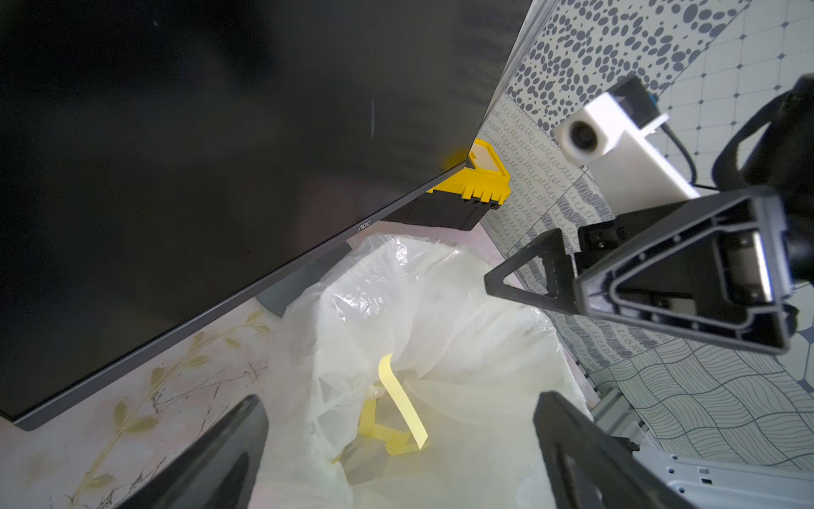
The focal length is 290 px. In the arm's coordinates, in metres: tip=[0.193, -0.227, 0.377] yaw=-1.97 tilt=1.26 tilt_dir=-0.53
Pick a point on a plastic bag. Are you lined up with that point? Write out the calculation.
Plastic bag: pixel (439, 287)
Going straight down, the gripper lands at: (339, 463)
Error right in the image ≈ 0.085 m
Error up in the image ≈ 0.146 m
Image right, in the arm's axes = (cos(yaw), sin(yaw)) = (cos(-1.97), sin(-1.97)) = (-0.389, -0.921)
Image up, in the arm's axes = (-sin(yaw), cos(yaw)) = (0.921, -0.389)
Move = error right × image right + error up × image up = 0.085 × (-0.389, -0.921) + 0.146 × (0.921, -0.389) = (0.101, -0.135) m
New position = tip + move = (0.193, -0.227) + (0.101, -0.135) = (0.294, -0.362) m
Distance to move = √(0.101² + (-0.135)²) = 0.169 m
Lined up (within 0.02 m)? 0.169 ≥ 0.02, so no
